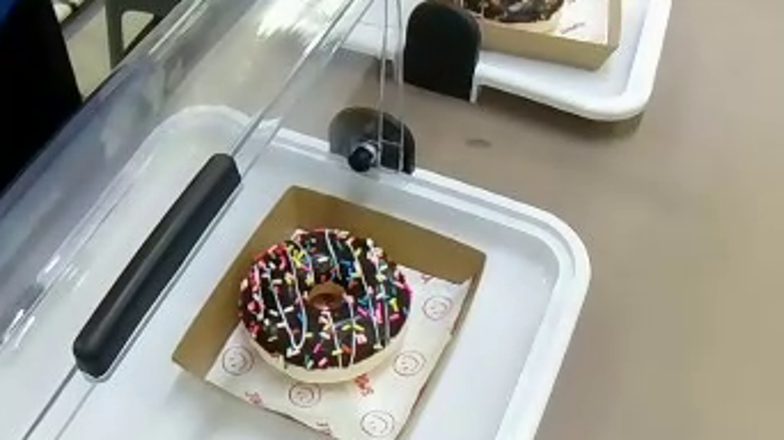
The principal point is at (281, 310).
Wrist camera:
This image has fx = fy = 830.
Question: pos of the donut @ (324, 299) relative to cam, x right, y down, z forward, in metres
Answer: [0.023, -0.006, 0.448]

